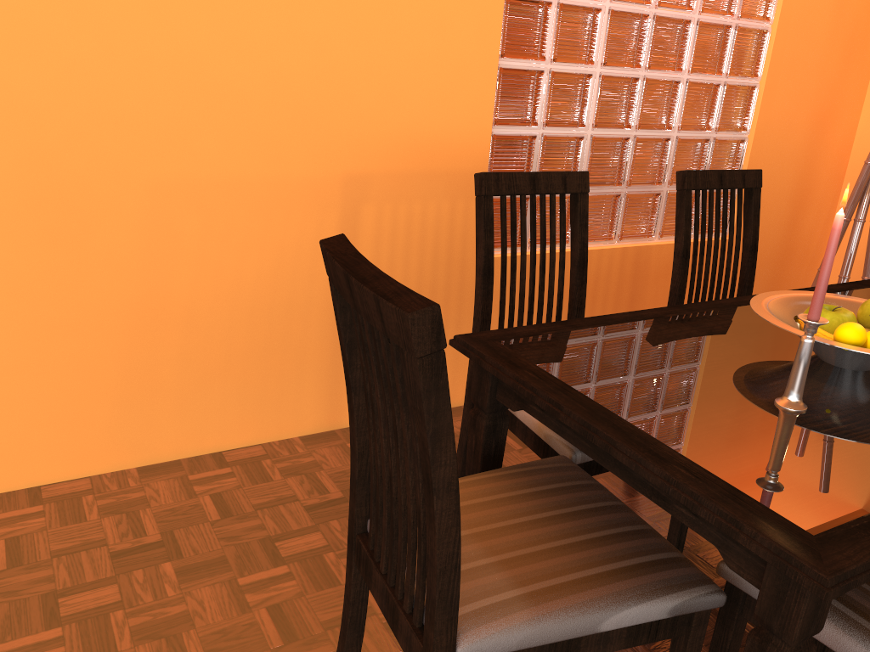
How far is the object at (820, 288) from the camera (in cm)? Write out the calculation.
Opposite edges: (848, 184), (800, 413)
True span ≈ 32.2 cm
Span in the image = √((848 - 800)² + (413 - 184)²) = 234 px
Focal length ≈ 750 px
Depth = focal length × true span / span in the image = 750 × 32.2 / 234 = 103.2 cm
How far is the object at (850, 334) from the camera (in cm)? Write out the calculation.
Opposite edges: (834, 331), (867, 337)
True span ≈ 5.3 cm
Span in the image = √((867 - 834)² + (337 - 331)²) = 34 px
Depth = focal length × true span / span in the image = 750 × 5.3 / 34 = 116.9 cm
